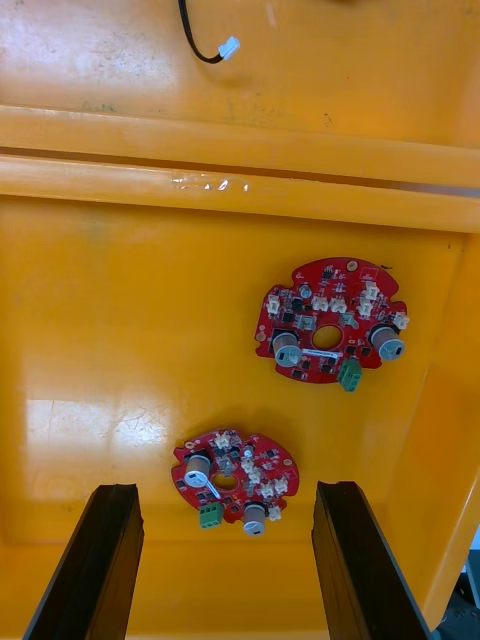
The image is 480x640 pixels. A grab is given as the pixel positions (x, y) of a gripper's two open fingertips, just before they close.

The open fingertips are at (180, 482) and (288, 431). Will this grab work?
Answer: Yes

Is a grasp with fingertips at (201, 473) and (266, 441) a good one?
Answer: No

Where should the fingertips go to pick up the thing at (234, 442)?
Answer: [[186, 519], [296, 505]]

